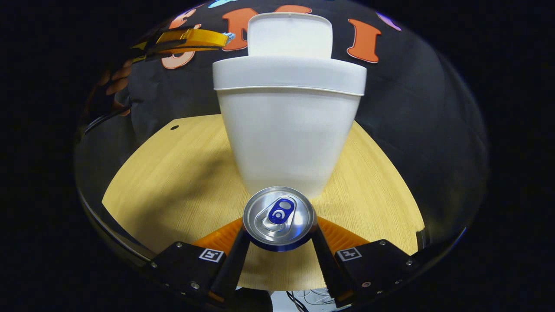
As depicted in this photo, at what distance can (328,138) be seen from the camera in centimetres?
15.9

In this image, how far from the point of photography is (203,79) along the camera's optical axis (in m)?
0.499

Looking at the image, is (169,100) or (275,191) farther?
(169,100)

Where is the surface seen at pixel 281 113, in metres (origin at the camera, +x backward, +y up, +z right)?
(-0.139, 0.056, 0.003)

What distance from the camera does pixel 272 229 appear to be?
0.107 metres

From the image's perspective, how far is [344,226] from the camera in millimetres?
196

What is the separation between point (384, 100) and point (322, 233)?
0.750m

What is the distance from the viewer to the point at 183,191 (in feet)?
0.813

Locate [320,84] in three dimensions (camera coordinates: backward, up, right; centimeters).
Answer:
(-11.3, 8.3, 4.1)

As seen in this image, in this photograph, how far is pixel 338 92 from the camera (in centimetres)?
11.8

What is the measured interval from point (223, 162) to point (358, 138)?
0.472 metres

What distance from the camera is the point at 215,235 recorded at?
0.313 ft

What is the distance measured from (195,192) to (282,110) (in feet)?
0.829

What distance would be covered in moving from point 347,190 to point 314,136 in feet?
0.603

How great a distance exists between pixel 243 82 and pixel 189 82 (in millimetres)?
694

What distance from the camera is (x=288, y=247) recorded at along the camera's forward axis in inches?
3.78

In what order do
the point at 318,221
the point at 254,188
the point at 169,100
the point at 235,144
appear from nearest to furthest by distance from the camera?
1. the point at 318,221
2. the point at 235,144
3. the point at 254,188
4. the point at 169,100

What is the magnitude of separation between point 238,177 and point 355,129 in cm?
51.4

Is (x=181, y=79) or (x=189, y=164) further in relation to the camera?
(x=181, y=79)

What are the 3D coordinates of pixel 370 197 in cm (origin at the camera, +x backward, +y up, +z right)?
(-24.7, -9.6, 20.3)

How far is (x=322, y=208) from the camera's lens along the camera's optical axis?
9.06 inches

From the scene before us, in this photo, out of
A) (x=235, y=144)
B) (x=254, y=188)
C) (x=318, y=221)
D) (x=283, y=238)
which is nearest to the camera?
(x=283, y=238)

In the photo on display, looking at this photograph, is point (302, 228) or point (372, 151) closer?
point (302, 228)
